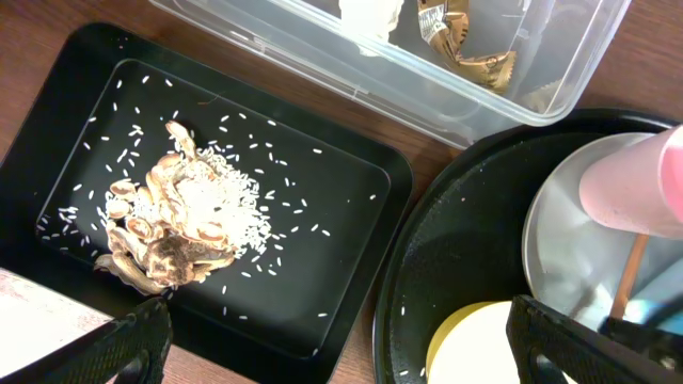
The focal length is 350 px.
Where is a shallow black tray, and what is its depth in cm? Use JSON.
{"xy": [456, 268], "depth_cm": 28.5}
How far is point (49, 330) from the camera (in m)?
0.27
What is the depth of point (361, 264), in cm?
28.1
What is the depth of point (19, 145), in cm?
24.5
